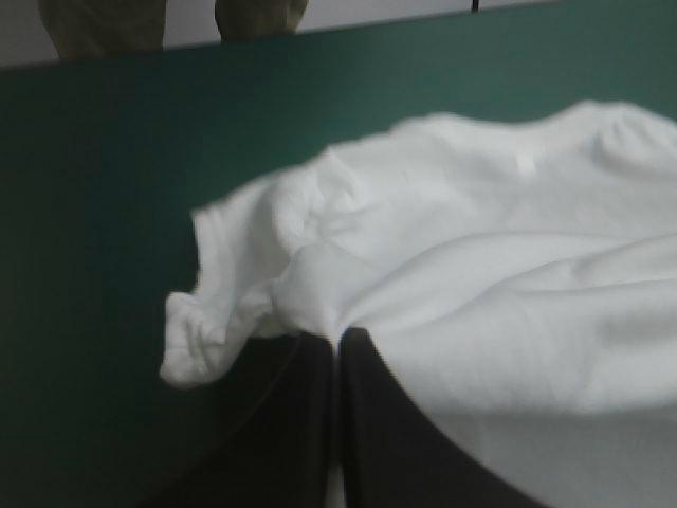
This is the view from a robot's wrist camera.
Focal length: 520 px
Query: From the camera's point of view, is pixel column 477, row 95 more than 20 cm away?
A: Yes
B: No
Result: A
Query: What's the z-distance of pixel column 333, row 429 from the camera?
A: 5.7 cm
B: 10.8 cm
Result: B
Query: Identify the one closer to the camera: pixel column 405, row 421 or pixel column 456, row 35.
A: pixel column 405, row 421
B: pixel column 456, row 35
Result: A
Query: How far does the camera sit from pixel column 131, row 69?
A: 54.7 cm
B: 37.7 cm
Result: B
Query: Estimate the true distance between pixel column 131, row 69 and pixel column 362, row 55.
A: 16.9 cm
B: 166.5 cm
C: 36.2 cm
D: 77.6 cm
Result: A
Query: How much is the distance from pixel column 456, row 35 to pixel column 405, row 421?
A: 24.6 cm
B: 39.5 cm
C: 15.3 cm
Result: B
